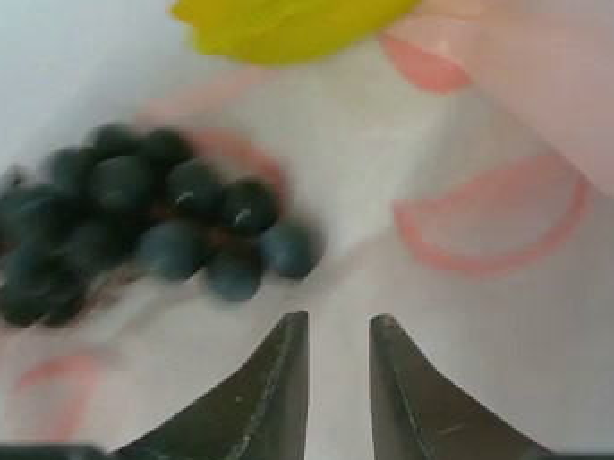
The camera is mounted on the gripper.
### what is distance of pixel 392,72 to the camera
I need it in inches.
8.1 in.

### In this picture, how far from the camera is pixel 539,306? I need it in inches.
7.0 in.

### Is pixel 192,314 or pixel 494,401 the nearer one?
Pixel 494,401.

